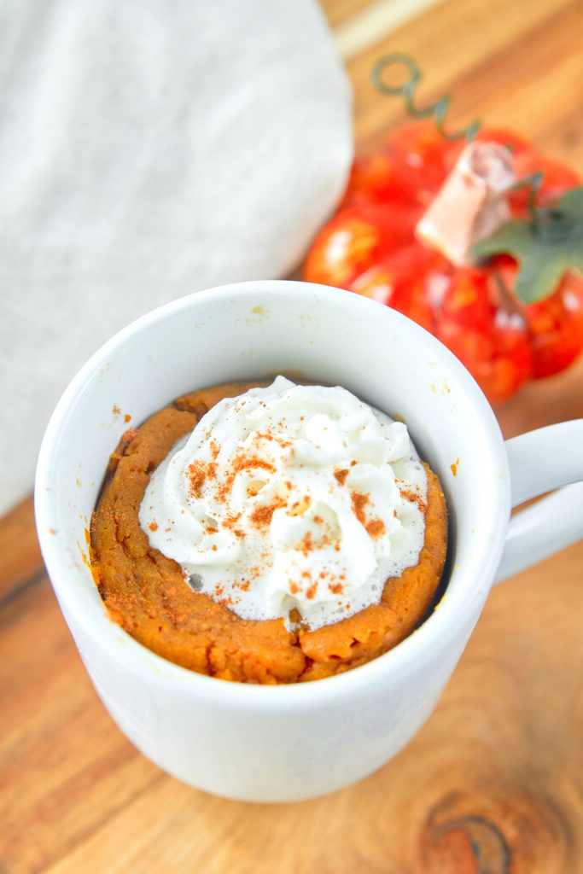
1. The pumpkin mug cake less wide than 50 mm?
no
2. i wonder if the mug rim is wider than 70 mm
yes
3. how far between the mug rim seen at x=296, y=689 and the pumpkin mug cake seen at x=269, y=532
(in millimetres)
39
